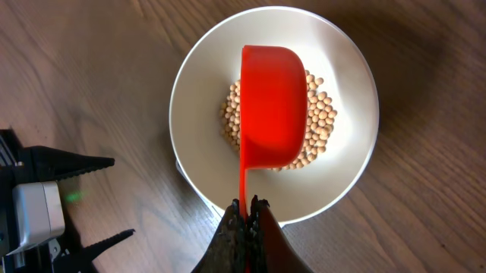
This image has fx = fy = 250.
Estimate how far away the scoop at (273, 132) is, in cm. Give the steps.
Real size ≈ 2.6 cm
Edge pixels: (239, 132), (304, 132)
Size in the image = 304 − 239 = 65 px
Distance = focal length × real size / size in the image = 250 × 2.6 / 65 = 10.0 cm
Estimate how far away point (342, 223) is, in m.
0.263
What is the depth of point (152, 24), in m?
0.358
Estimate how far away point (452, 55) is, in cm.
22.2
